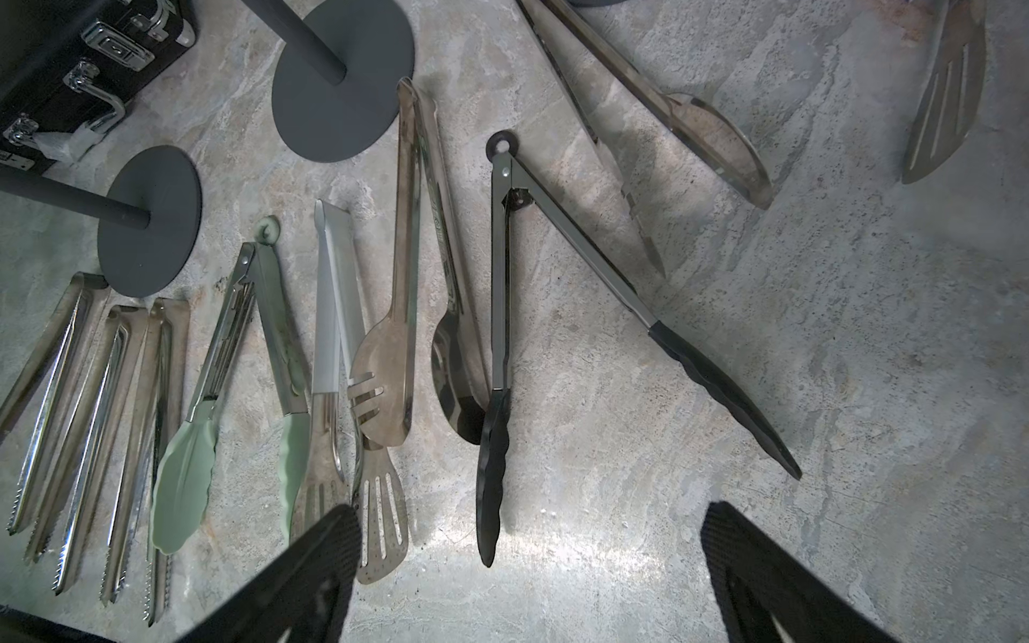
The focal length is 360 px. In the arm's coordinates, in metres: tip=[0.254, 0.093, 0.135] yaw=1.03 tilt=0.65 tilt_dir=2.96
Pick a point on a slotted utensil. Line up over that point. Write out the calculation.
Slotted utensil: pixel (948, 105)
Where the gripper would land: (581, 437)
Gap right in the image ≈ 0.190 m
Gap up in the image ≈ 0.164 m
Image right, in the arm's axes = (cos(yaw), sin(yaw)) = (cos(1.03), sin(1.03)) = (0.515, 0.857)
Image up, in the arm's axes = (-sin(yaw), cos(yaw)) = (-0.857, 0.515)
Move = gap right * image right + gap up * image up = 0.190 * (0.515, 0.857) + 0.164 * (-0.857, 0.515) = (-0.043, 0.247) m
Target = tip + move = (0.254, 0.093) + (-0.043, 0.247) = (0.211, 0.340) m
Length of the move = sqrt((-0.043)^2 + 0.247^2) = 0.251 m
Lined up to begin with (within 0.02 m)? 0.251 >= 0.02, so no
